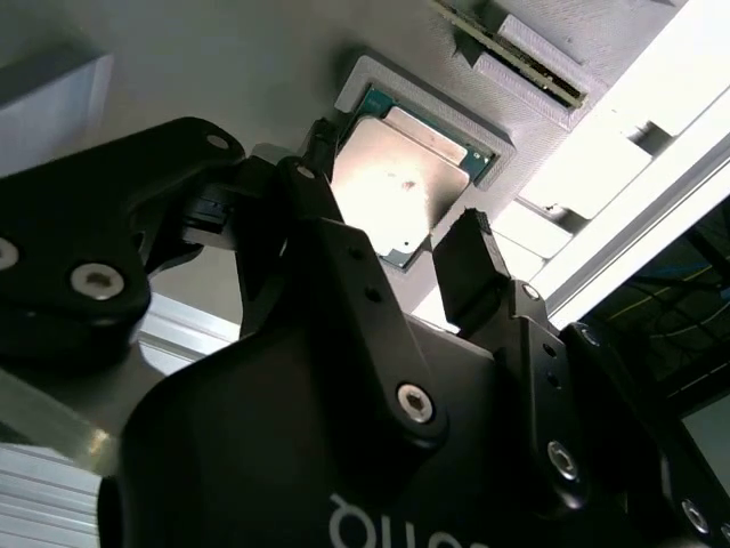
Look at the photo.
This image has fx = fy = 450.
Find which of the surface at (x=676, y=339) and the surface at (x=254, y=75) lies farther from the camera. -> The surface at (x=676, y=339)
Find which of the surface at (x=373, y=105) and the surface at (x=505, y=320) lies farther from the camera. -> The surface at (x=373, y=105)
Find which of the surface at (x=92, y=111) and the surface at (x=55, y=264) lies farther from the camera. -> The surface at (x=92, y=111)
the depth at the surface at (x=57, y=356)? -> About 61 mm
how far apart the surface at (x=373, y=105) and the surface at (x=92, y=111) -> About 93 mm
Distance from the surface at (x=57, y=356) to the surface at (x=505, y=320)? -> About 93 mm
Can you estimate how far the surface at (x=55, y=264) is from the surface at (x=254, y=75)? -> About 100 mm
